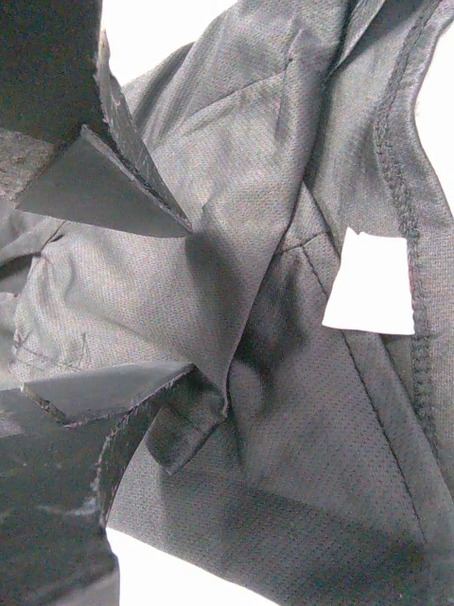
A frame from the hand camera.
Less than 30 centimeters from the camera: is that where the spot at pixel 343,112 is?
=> Yep
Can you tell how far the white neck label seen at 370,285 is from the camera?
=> 11.0 centimeters
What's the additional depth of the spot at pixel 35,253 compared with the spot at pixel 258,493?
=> 9.5 centimeters
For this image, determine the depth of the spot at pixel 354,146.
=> 12.2 centimeters
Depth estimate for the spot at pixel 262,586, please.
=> 11.1 centimeters
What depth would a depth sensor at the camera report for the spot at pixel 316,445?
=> 10.9 centimeters
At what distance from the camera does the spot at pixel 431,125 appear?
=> 11.3 centimeters
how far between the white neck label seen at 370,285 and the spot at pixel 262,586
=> 9.6 centimeters
